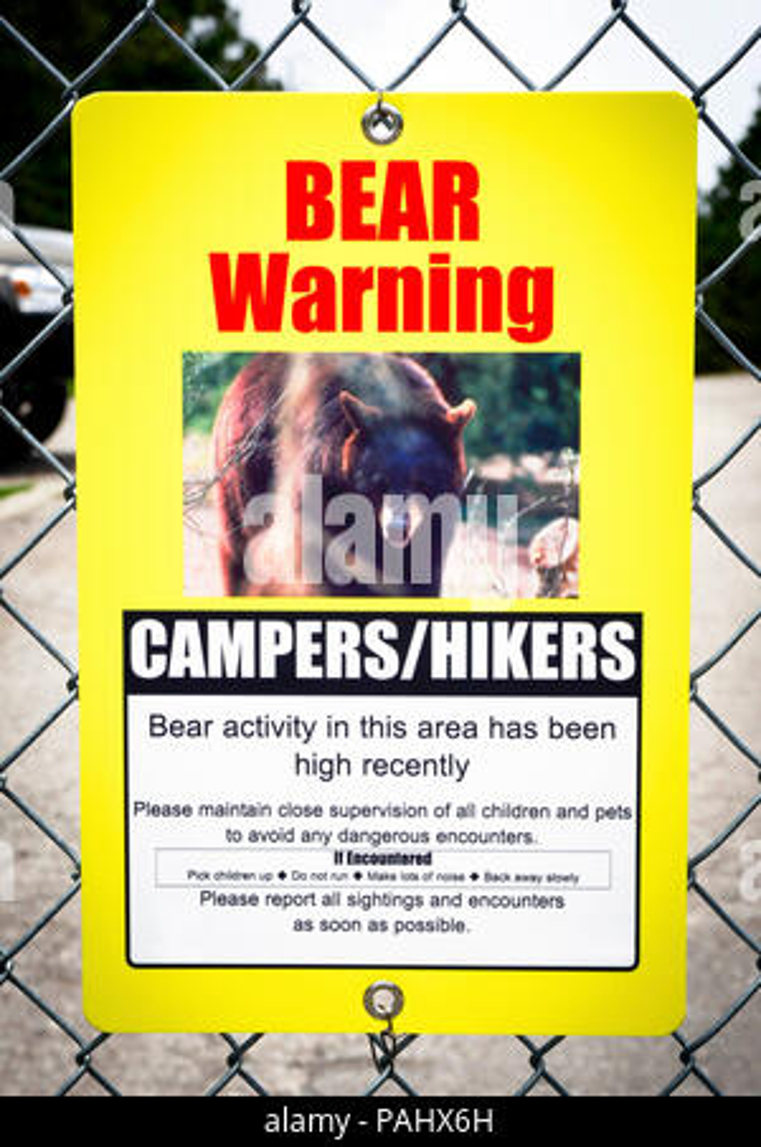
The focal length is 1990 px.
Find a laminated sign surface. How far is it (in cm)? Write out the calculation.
Position in the image: (386, 559)
Endpoints: (371, 102), (402, 1023)
Size in pixels = √((402 - 371)² + (1023 - 102)²) = 922 px
Physical size ≈ 45.0 cm
Depth = focal length · physical size / size in pixels = 1990 · 45.0 / 922 = 97.1 cm
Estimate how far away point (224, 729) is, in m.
0.98
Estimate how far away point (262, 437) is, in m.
0.97
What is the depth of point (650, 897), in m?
1.00
